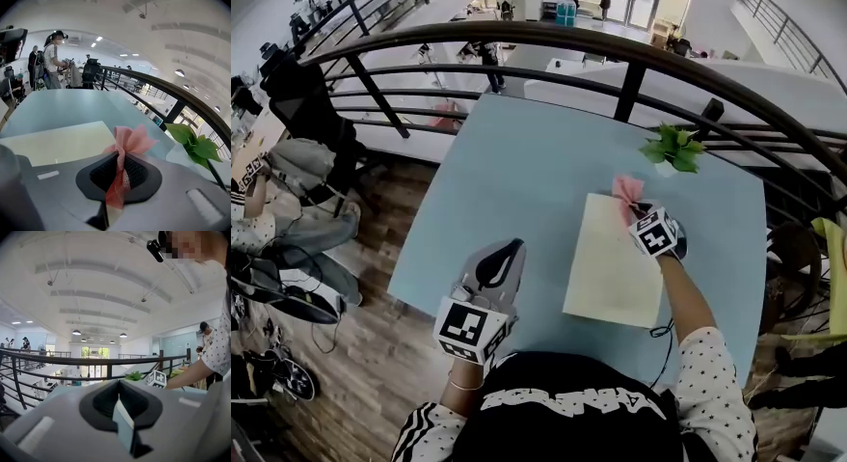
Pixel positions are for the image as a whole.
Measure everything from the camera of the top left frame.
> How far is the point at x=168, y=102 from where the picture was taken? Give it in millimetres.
about 5682 millimetres
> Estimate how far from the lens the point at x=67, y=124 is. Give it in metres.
about 0.232 metres
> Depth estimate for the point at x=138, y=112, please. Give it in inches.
about 18.3 inches
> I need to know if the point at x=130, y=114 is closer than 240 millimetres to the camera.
no
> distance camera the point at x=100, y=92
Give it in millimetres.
about 597 millimetres
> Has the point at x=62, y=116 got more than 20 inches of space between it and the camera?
no
